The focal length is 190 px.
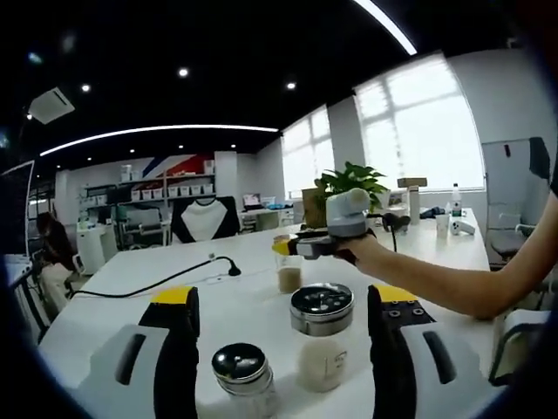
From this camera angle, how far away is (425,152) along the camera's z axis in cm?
167.6

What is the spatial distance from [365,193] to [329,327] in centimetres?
20.9

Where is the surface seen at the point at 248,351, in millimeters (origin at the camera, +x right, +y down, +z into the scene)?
(-28, 113, 110)

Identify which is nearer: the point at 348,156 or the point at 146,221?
the point at 348,156

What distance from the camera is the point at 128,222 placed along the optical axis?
341.7 cm

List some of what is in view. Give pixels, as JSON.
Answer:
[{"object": "smaller shaker", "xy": [244, 375]}]

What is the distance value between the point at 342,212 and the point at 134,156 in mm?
5821

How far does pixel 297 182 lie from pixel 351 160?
5.164ft

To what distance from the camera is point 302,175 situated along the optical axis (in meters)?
3.872

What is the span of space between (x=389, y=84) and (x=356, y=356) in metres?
2.925

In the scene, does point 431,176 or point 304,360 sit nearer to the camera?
point 304,360

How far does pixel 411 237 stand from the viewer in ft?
2.082

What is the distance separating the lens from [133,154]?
12.363 feet

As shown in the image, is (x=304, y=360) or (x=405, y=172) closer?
(x=304, y=360)

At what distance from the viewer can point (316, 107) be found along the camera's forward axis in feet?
10.296

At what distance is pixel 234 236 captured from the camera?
3.598 feet

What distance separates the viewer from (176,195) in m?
4.211

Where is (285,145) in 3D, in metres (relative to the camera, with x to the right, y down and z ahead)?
(0.020, -1.510, 4.276)
